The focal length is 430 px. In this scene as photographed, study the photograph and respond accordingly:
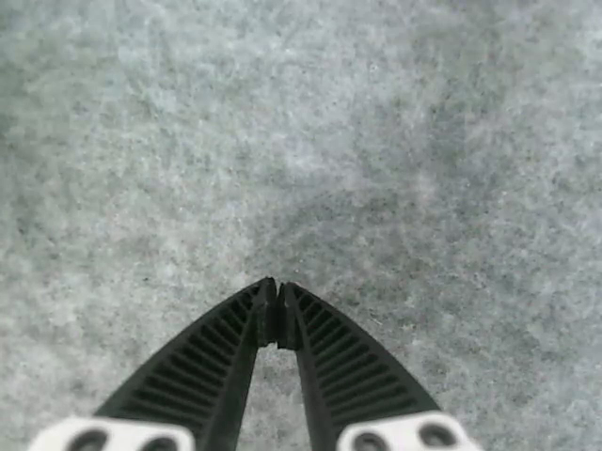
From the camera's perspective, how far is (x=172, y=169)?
131mm

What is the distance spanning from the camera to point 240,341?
98 mm

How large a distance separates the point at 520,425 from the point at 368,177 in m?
0.098

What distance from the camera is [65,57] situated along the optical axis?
12.6cm

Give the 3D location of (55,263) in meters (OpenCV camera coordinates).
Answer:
(-0.074, 0.013, 0.131)

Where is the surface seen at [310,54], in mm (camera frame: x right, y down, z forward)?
(4, -50, 129)

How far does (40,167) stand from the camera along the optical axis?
129 millimetres

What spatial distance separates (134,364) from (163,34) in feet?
0.333

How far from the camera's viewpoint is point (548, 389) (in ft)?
0.468

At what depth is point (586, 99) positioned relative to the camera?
5.34 inches

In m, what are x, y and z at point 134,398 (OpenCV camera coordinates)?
(-0.031, 0.034, 0.081)

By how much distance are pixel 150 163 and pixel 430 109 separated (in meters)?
0.087

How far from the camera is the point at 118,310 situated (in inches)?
5.25

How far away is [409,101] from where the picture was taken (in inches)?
5.19

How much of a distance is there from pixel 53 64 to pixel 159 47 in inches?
1.25

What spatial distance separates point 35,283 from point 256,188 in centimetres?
7.4

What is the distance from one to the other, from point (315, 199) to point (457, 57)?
6.2cm

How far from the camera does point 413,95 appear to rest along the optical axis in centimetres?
13.2
